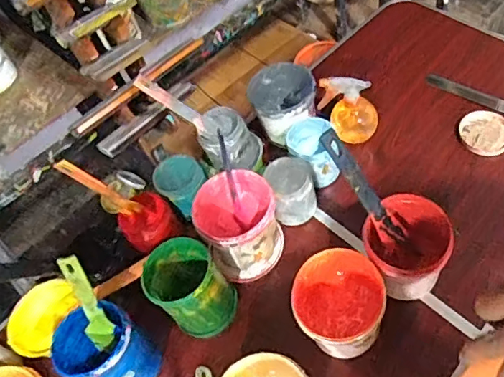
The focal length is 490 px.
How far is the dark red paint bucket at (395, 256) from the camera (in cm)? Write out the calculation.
Edge pixels: (406, 192), (406, 301)
Physical size ≈ 16.8 cm
Apparent size = 301 − 192 = 109 px
Depth = focal length × physical size / apparent size = 490 × 16.8 / 109 = 75.5 cm
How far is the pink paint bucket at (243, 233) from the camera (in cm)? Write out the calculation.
Edge pixels: (238, 169), (238, 283)
Physical size ≈ 19.0 cm
Apparent size = 283 − 169 = 114 px
Depth = focal length × physical size / apparent size = 490 × 19.0 / 114 = 81.7 cm
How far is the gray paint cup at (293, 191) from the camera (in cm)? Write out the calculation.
Edge pixels: (282, 156), (304, 224)
Physical size ≈ 12.3 cm
Apparent size = √((304 − 282)² + (224 − 156)²) = 71 px
Depth = focal length × physical size / apparent size = 490 × 12.3 / 71 = 84.9 cm
